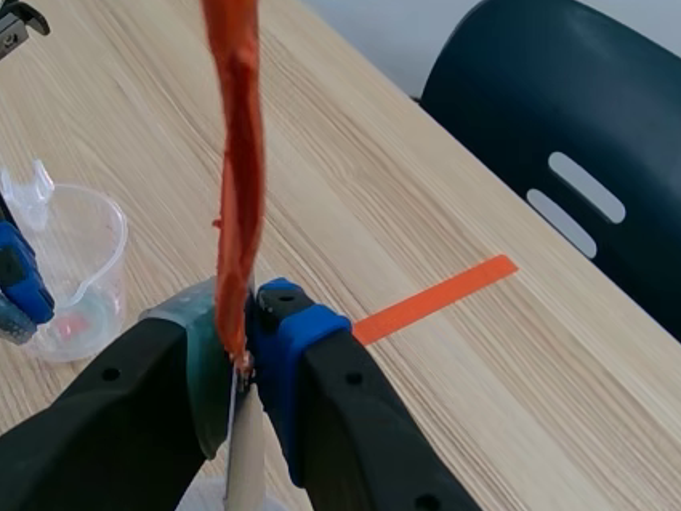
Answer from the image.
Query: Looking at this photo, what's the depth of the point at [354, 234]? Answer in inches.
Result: 20.3 inches
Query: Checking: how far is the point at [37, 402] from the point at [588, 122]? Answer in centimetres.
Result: 56.0 centimetres
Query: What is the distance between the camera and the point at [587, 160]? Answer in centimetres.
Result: 65.5 centimetres
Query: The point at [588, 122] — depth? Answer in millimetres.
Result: 645 millimetres
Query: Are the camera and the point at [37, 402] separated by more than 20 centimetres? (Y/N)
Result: Y
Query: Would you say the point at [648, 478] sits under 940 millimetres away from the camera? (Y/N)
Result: Y
